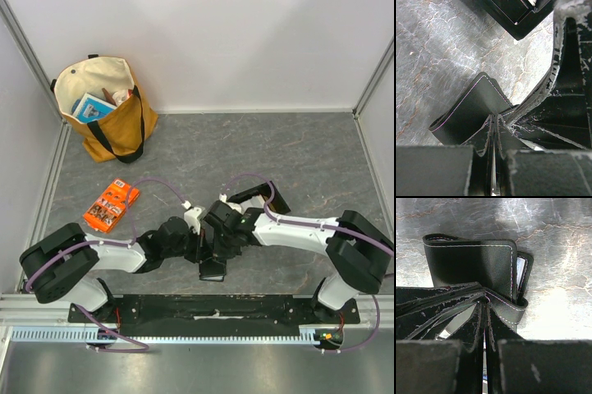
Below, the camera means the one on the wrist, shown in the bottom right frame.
To be level with the card holder at (473, 266), the gripper must still advance 0.6 inches.
For the fingers to line up with the card holder at (473, 266), the hand should shift 0.3 inches left.
